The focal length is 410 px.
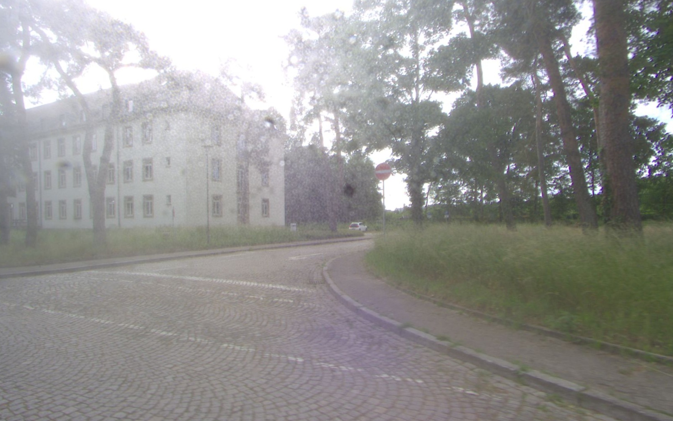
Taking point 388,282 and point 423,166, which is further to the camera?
point 423,166

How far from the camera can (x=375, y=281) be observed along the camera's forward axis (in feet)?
33.2

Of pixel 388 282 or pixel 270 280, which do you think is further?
pixel 270 280

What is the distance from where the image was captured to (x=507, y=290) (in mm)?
6645

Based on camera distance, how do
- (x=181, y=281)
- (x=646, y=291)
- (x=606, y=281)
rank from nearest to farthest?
(x=646, y=291)
(x=606, y=281)
(x=181, y=281)

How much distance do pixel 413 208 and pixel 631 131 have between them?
10.2m

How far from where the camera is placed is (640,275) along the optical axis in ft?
18.8

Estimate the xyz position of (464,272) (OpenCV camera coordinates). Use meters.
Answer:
(2.44, 1.14, 7.89)

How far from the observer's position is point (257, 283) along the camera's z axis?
405 inches

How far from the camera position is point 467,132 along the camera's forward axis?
53.4 ft

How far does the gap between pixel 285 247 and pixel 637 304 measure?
21.1 metres

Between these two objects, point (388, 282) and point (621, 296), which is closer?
point (621, 296)

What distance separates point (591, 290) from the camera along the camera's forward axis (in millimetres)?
5741

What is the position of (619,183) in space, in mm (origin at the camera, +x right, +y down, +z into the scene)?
(6298, -575, 9479)

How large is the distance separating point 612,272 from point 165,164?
129 feet

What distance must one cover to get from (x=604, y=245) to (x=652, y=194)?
95.7 meters

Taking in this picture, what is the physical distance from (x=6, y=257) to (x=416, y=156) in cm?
1676

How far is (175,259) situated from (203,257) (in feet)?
3.80

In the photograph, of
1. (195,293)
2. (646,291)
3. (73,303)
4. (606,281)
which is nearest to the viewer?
(646,291)

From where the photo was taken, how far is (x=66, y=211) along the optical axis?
46136mm

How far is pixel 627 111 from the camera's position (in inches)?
369

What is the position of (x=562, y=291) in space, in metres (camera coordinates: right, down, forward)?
(3.13, 1.08, 5.82)

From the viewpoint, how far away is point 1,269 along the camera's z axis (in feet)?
41.8
